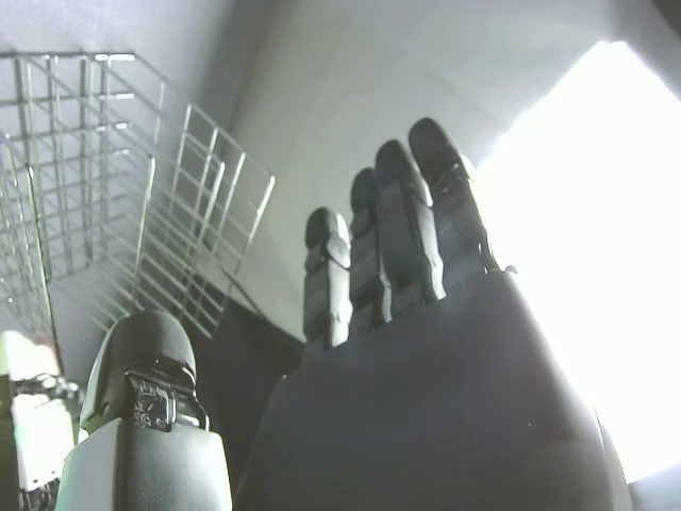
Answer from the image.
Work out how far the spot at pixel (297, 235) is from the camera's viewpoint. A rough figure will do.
17 inches
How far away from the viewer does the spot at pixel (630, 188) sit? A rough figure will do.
12 inches
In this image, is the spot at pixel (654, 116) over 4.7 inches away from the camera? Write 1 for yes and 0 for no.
1
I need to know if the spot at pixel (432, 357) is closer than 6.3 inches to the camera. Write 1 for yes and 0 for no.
1
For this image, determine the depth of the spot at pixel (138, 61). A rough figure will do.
10 inches
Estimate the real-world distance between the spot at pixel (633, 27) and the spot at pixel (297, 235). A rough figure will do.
15 inches
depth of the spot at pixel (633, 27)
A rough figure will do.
10 inches
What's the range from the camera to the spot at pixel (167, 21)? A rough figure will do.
10 inches
